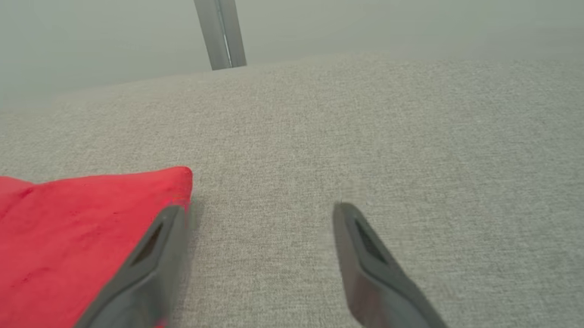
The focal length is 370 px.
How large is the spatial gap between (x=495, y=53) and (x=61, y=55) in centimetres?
76.6

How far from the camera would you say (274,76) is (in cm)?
38.9

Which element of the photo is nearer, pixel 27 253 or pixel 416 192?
pixel 27 253

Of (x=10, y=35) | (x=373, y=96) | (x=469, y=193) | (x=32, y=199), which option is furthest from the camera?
(x=10, y=35)

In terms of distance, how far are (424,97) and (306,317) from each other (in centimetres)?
20.9

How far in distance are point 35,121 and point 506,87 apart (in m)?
0.446

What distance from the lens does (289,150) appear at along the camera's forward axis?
0.270 metres

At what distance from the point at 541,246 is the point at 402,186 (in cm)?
7.2

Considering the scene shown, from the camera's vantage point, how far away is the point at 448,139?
264mm

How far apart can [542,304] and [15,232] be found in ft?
0.826

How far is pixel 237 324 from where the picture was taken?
17.0 cm

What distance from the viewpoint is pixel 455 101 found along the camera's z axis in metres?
0.303

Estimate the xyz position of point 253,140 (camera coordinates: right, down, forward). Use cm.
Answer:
(-2.9, -1.7, 28.4)

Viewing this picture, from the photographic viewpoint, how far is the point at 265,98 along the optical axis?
0.341 metres

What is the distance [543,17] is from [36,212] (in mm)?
815

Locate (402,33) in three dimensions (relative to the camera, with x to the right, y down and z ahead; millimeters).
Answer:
(199, -237, 722)

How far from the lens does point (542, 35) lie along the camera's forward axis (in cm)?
41.2

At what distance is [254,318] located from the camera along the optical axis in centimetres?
17.2

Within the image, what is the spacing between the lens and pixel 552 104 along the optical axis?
0.951 ft

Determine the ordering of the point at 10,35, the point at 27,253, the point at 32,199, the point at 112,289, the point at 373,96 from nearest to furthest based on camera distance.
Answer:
the point at 112,289 → the point at 27,253 → the point at 32,199 → the point at 373,96 → the point at 10,35

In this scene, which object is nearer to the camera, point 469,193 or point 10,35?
point 469,193

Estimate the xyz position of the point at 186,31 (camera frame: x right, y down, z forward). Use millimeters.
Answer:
(-202, -255, 712)

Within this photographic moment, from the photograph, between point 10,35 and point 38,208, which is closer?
point 38,208
